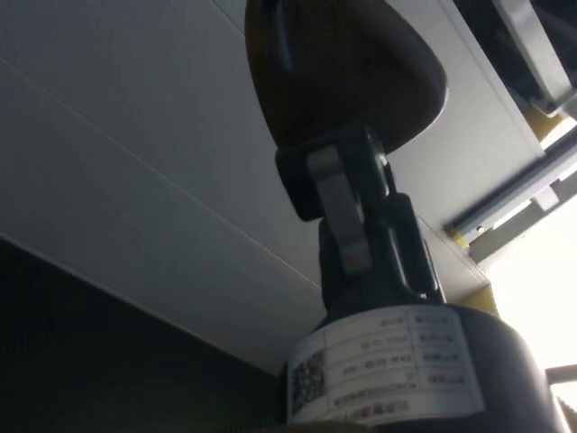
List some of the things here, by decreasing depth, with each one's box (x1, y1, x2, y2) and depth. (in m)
metal frame: [493, 0, 577, 118], 1.973 m
metal frame: [470, 173, 577, 263], 1.797 m
metal frame: [452, 128, 577, 244], 1.628 m

